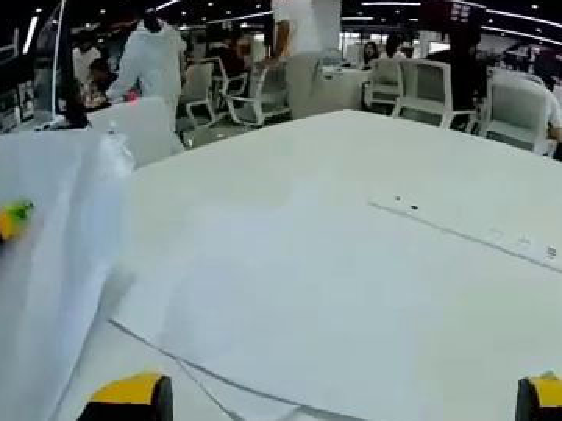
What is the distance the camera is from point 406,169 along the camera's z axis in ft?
1.848

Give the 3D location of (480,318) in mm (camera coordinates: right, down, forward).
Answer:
(169, 94, 235)

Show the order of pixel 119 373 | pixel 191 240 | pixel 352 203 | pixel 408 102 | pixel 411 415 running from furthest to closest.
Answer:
pixel 408 102 → pixel 352 203 → pixel 191 240 → pixel 119 373 → pixel 411 415

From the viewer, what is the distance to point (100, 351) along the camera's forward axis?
0.768 feet

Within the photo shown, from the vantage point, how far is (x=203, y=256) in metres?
0.351

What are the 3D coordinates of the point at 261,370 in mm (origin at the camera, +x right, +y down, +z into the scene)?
(-18, 113, 216)

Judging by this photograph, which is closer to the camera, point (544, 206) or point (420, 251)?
point (420, 251)

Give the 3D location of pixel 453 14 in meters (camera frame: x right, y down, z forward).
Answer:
(1.383, -1.756, 2.194)

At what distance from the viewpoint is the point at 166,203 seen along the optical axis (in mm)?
484

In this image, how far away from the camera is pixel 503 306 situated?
24.3cm

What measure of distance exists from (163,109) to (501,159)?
2.032 m

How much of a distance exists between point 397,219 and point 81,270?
1.206ft

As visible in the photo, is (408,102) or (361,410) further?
(408,102)

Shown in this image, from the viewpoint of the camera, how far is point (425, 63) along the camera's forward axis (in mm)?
1945

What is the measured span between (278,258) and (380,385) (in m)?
0.176

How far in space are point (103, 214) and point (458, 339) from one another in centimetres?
33.7

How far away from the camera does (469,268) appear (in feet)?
0.978

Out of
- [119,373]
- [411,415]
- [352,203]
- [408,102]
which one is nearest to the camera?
[411,415]

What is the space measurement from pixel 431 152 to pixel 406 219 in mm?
344

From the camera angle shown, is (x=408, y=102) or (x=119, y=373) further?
(x=408, y=102)

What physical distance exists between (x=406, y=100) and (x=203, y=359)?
7.954 ft

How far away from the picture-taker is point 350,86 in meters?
3.592

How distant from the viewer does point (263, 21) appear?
5322 millimetres
